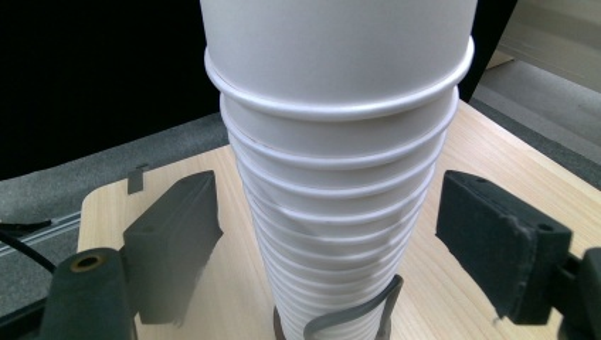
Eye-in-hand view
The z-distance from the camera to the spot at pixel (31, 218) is 51.2 inches.
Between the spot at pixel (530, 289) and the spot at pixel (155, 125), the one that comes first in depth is the spot at pixel (530, 289).
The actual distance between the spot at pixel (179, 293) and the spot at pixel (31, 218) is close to 65.6 inches.
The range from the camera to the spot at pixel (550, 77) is 66.8 inches.
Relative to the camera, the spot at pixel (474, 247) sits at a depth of 3.2 inches.
